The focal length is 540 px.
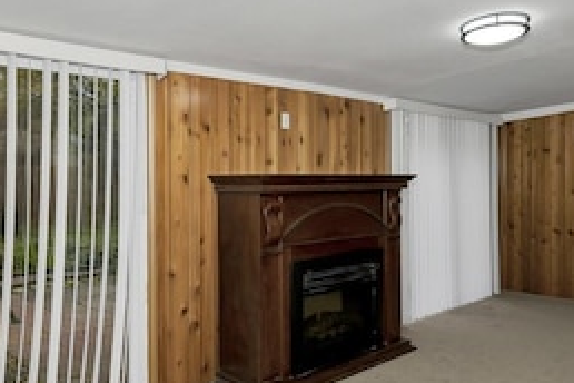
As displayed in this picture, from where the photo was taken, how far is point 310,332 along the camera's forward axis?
3.68 metres

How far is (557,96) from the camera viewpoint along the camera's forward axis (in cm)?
521

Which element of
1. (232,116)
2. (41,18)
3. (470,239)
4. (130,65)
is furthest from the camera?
(470,239)

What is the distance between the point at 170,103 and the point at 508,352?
3111 mm

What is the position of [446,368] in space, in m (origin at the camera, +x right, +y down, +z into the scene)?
(1.16, 1.29, 3.80)

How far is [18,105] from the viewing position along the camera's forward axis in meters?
2.87

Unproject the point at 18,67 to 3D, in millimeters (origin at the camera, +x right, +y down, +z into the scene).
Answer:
(-1379, -631, 2920)

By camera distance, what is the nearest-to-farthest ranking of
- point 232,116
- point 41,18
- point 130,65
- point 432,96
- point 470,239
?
point 41,18, point 130,65, point 232,116, point 432,96, point 470,239

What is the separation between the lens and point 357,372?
3.78 m

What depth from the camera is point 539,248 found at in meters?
6.10

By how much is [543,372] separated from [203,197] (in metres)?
2.64

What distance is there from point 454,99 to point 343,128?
132cm

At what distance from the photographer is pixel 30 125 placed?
2.91m

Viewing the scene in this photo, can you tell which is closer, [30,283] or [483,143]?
[30,283]

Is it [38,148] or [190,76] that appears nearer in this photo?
[38,148]

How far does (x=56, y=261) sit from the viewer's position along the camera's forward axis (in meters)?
2.97

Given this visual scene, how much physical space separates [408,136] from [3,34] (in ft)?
11.9

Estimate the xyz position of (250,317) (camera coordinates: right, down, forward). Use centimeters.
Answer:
(-22, 82, 347)

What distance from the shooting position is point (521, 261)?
20.6 ft

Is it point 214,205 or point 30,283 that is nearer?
point 30,283

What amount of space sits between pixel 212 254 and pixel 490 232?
3951 mm

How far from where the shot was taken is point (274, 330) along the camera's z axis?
3433mm

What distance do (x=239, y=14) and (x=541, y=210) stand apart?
15.7 feet
